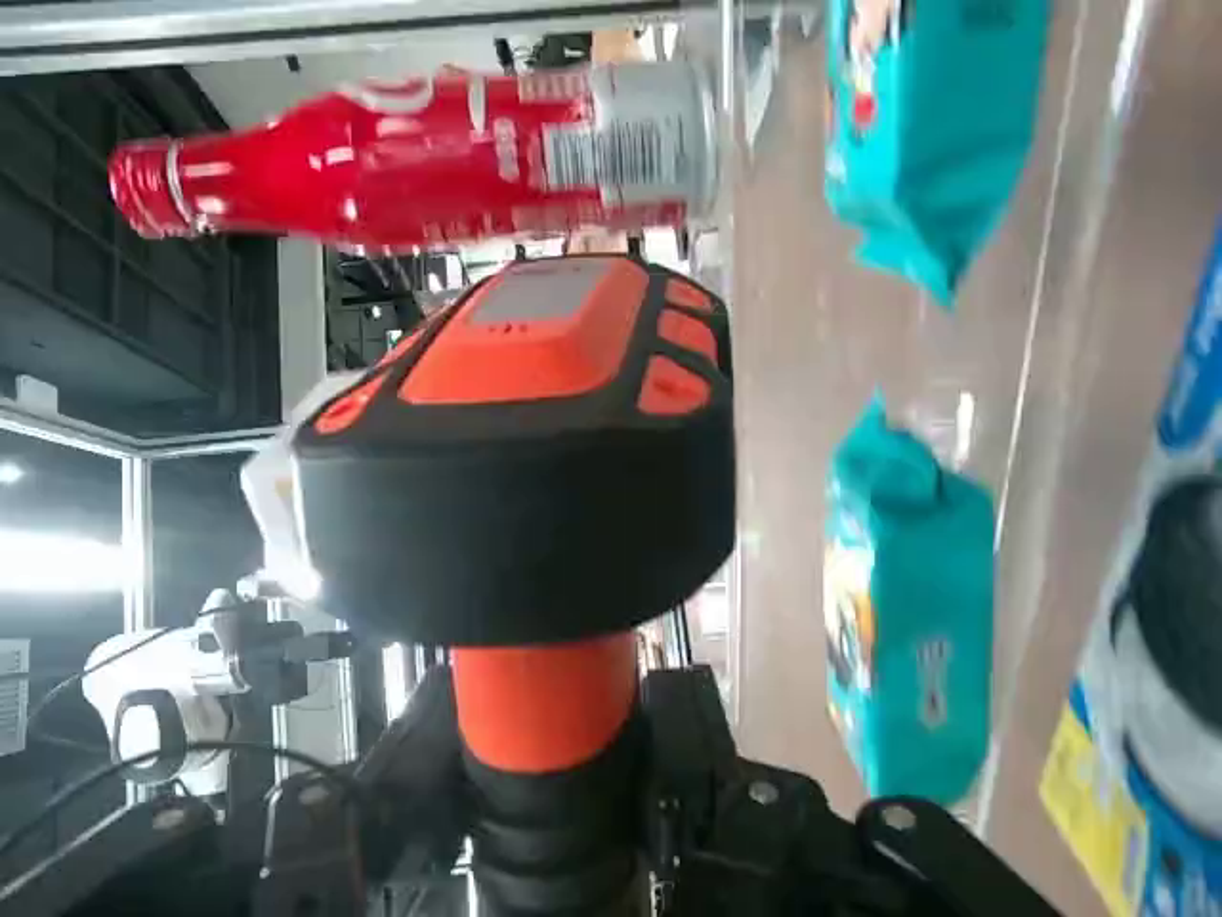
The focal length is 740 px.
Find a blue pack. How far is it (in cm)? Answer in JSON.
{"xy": [930, 77], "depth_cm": 15.3}
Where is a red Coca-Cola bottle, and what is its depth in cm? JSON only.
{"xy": [447, 157], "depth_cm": 22.0}
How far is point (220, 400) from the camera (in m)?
5.274
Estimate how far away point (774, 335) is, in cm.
72.7
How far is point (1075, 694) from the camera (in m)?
0.184
